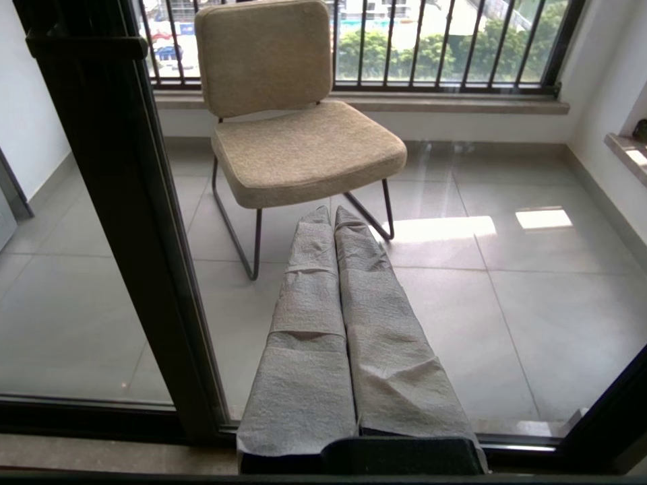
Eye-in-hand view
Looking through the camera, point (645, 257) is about 161.4 centimetres away.
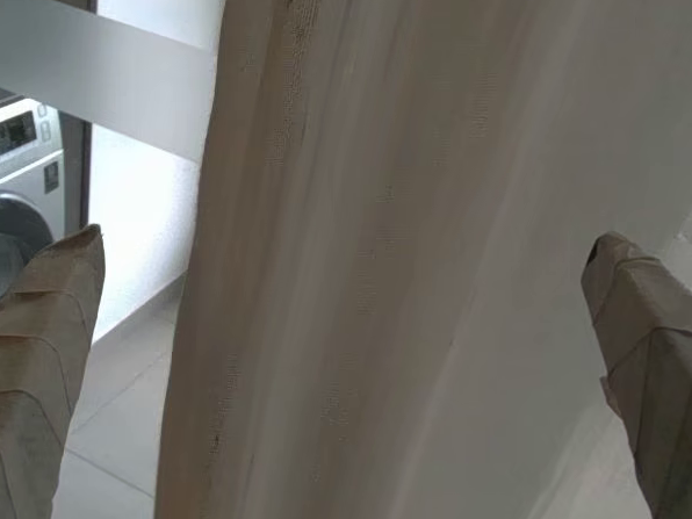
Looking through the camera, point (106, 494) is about 162.8 centimetres away.
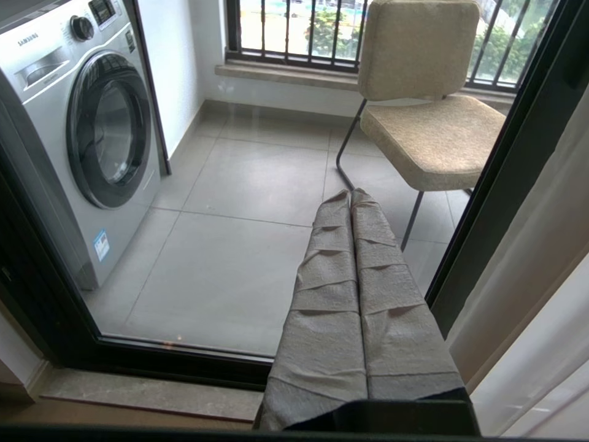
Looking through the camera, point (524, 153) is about 52.9 centimetres away.
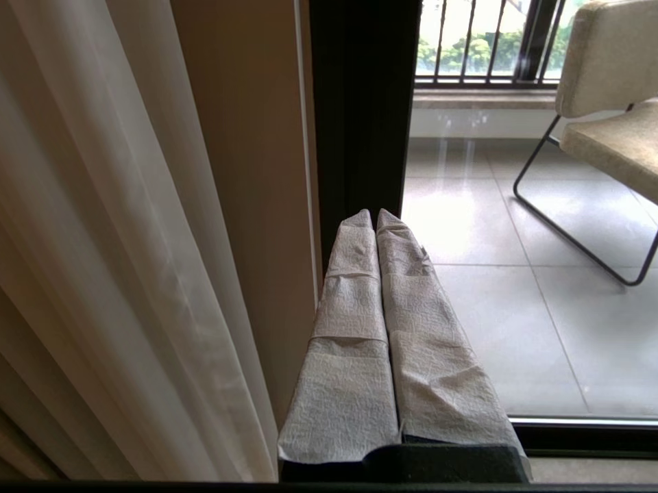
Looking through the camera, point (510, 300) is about 119.2 centimetres away.
